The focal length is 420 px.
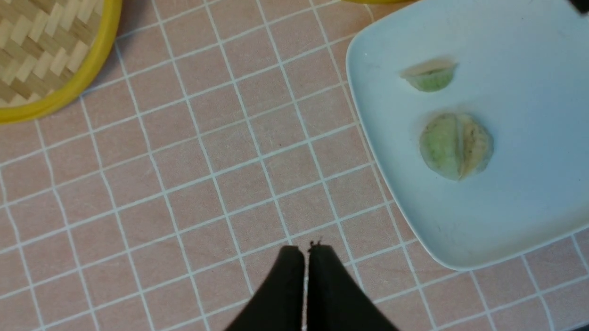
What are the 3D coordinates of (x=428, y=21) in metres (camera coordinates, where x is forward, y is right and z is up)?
(0.396, 0.124, 0.133)

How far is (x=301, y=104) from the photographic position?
40.0 cm

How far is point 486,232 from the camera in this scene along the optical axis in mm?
378

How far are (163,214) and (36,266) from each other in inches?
5.00

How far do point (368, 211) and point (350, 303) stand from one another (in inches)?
12.15

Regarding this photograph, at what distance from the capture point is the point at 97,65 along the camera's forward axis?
0.387m

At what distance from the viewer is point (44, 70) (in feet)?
1.316

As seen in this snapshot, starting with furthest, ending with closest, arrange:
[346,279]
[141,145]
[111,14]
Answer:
[141,145], [111,14], [346,279]

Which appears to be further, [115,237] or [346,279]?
[115,237]

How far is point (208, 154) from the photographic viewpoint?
39.9 centimetres

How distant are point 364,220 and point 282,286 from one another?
0.304 metres

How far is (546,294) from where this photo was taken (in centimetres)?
37.4

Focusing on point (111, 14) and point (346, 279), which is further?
point (111, 14)

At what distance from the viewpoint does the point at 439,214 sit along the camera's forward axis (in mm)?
380

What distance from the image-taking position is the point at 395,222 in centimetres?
38.5

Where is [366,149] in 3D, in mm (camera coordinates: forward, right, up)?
(393, 67, 15)

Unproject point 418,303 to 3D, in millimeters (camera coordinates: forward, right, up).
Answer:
(377, 110, -123)

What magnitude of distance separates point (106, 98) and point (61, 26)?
0.074 m

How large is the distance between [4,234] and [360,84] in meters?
0.359

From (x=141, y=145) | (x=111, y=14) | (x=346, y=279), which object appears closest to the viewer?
(x=346, y=279)

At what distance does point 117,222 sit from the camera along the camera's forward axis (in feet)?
1.299

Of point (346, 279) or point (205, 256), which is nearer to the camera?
point (346, 279)

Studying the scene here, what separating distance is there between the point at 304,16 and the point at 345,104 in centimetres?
9.4
